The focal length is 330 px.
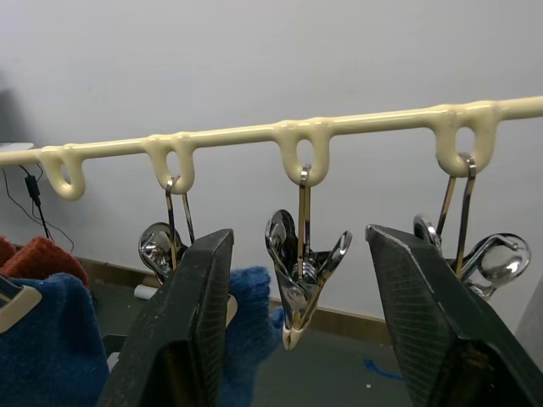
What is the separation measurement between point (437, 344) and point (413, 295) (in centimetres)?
1.2

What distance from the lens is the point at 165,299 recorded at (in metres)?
0.068

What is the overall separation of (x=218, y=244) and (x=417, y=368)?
0.054 meters

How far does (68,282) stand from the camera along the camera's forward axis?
0.168 metres

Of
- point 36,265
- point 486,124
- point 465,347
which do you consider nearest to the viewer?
point 465,347

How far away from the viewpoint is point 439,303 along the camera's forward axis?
64mm

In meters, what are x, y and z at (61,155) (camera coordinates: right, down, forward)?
(-0.110, -0.025, 0.171)

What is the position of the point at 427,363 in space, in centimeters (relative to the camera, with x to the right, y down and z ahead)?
(3.2, 3.3, 6.8)

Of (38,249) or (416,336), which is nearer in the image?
(416,336)

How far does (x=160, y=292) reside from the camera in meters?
0.070

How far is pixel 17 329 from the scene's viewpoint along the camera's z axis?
0.148 metres

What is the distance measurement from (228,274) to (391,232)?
4.8 centimetres

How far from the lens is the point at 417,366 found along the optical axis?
0.235 feet

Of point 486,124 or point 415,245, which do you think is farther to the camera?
point 486,124

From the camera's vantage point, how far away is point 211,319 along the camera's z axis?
73 mm

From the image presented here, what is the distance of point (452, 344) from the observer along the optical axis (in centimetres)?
6.1

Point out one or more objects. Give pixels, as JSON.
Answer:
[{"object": "bare metal clip", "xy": [299, 270]}]

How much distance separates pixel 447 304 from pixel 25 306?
6.64 inches
